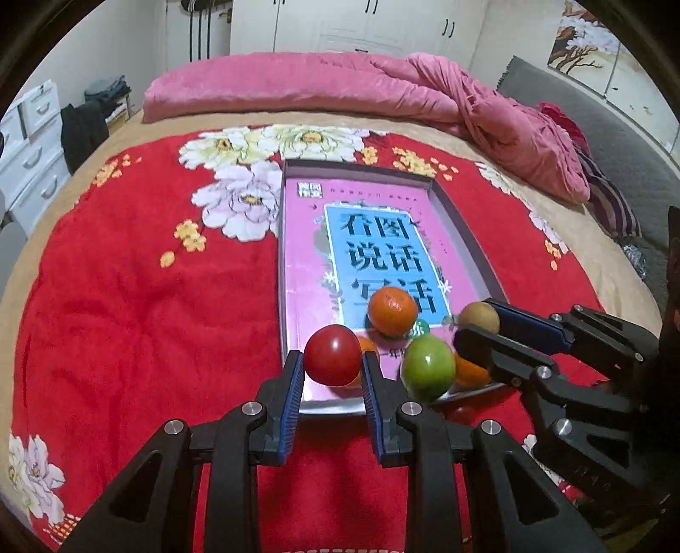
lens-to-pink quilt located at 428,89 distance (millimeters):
600
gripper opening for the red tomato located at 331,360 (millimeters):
26
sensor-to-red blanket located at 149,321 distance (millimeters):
193
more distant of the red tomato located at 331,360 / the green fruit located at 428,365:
green fruit
